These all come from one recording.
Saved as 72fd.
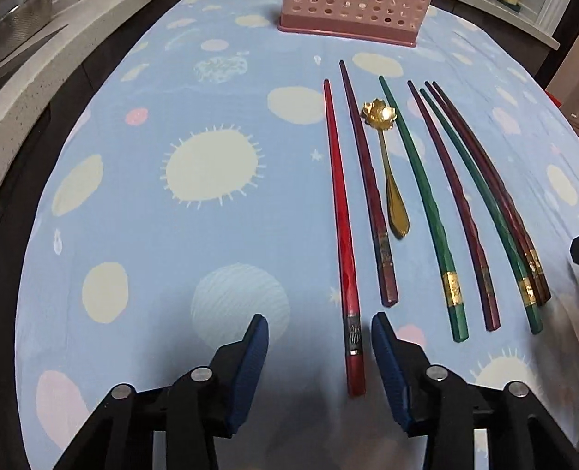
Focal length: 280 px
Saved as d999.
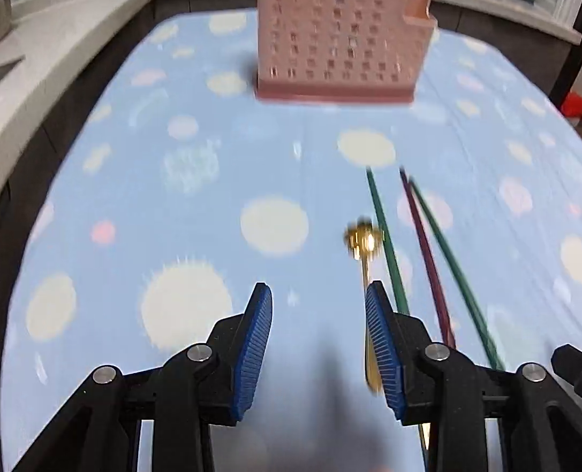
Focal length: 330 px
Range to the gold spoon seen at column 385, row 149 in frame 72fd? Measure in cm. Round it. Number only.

19

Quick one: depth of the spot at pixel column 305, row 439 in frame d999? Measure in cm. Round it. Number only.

16

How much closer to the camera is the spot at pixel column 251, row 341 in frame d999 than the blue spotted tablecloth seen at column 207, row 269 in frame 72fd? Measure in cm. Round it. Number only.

5

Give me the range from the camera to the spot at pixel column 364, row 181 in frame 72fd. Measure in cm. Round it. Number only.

17

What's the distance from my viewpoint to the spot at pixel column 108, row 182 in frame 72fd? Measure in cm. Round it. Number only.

17

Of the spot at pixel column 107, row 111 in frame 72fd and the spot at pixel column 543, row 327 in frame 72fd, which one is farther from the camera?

spot at pixel column 107, row 111 in frame 72fd

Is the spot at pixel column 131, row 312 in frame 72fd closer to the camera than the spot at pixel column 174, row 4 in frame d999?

yes

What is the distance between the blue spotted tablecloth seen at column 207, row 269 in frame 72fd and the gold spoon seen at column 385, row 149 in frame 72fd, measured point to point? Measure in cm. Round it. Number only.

14

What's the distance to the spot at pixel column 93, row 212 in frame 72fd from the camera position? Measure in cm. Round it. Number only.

16

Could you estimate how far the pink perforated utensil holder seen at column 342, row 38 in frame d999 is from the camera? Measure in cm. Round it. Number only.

27

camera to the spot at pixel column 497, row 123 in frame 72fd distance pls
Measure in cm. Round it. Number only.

22

